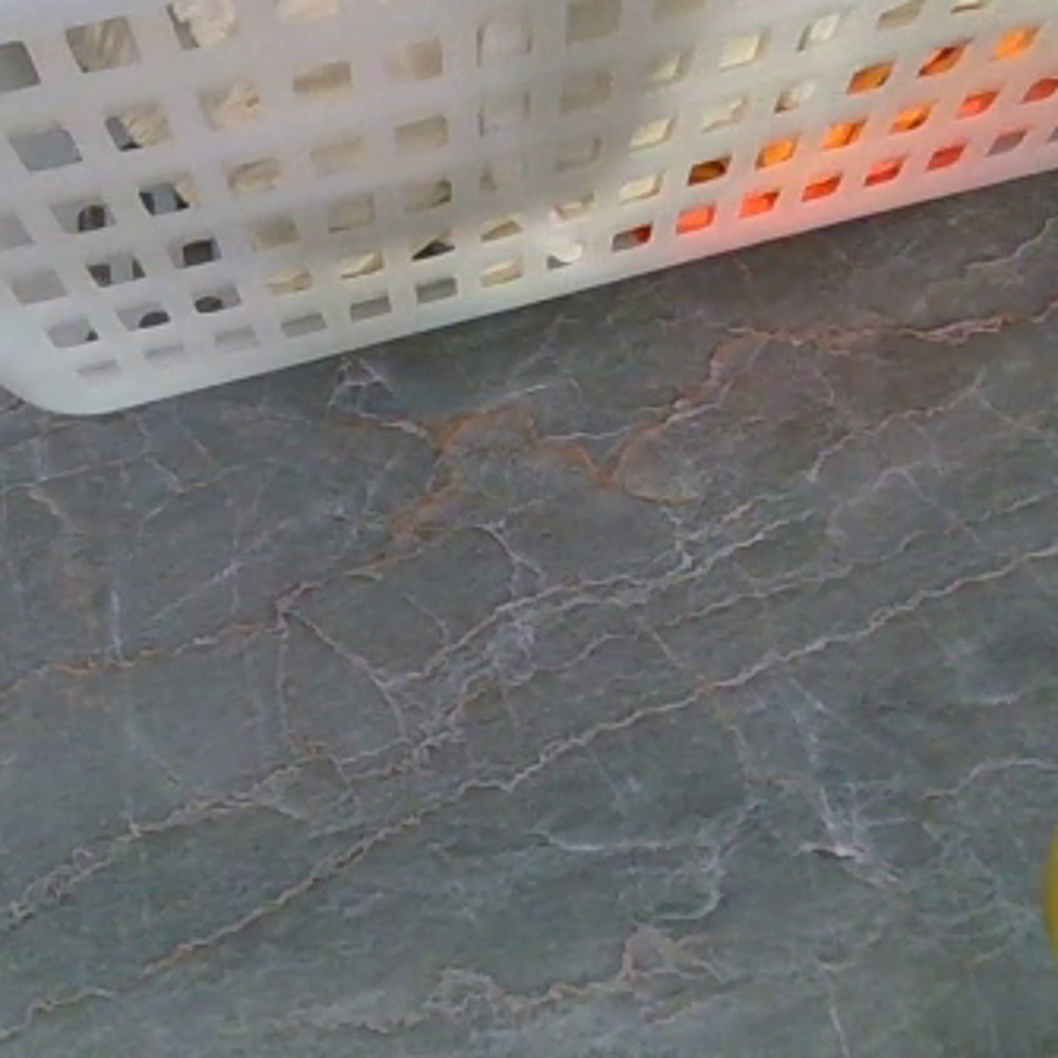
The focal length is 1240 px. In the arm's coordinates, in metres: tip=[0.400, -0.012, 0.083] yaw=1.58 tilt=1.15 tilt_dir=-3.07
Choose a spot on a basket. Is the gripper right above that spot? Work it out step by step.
Basket: at (355, 105)
Spot straight below the gripper: (508, 1038)
Offset right in the image: about -0.008 m
Offset up in the image: about 0.085 m
Image right, in the arm's axes = (cos(yaw), sin(yaw)) = (cos(1.58), sin(1.58)) = (-0.009, 1.000)
Image up, in the arm's axes = (-sin(yaw), cos(yaw)) = (-1.000, -0.009)
Move = offset right * image right + offset up * image up = -0.008 * (-0.009, 1.000) + 0.085 * (-1.000, -0.009) = (-0.085, -0.009) m
Goal = tip + move = (0.400, -0.012) + (-0.085, -0.009) = (0.315, -0.021) m
Length of the move = sqrt((-0.085)^2 + (-0.009)^2) = 0.085 m
Lined up (within 0.02 m)? 0.085 >= 0.02, so no
